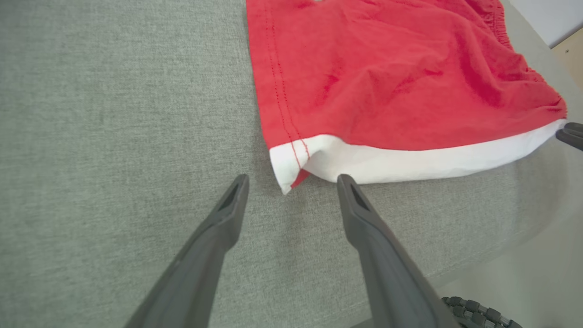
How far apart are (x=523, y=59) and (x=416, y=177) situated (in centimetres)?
18.8

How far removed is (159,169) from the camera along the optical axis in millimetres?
112

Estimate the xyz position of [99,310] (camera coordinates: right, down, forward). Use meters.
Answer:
(-0.081, 0.066, 0.091)

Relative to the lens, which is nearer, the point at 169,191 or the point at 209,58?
the point at 169,191

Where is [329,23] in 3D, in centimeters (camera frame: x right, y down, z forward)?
(2.9, -9.6, 16.0)

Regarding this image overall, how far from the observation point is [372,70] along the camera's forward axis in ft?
0.497

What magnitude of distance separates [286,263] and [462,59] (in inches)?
9.30

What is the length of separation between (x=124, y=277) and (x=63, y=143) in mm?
70

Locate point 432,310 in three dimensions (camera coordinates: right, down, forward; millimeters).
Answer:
(34, 36, 51)

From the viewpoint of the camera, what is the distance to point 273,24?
151 millimetres

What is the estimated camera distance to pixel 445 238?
157 millimetres

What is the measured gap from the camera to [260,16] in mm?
151

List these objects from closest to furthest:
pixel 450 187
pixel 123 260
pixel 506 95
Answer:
pixel 123 260 → pixel 450 187 → pixel 506 95

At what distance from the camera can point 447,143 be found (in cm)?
16.5

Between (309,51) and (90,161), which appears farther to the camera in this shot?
(309,51)

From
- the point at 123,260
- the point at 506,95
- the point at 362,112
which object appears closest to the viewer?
the point at 123,260

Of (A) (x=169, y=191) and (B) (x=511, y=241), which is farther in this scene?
(B) (x=511, y=241)

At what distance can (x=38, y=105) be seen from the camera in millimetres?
104

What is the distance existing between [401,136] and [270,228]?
11.1 centimetres

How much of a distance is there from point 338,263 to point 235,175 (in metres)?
0.078

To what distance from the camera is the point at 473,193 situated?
0.575 feet

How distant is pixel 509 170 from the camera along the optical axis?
196mm

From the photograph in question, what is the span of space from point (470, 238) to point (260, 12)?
0.741 feet
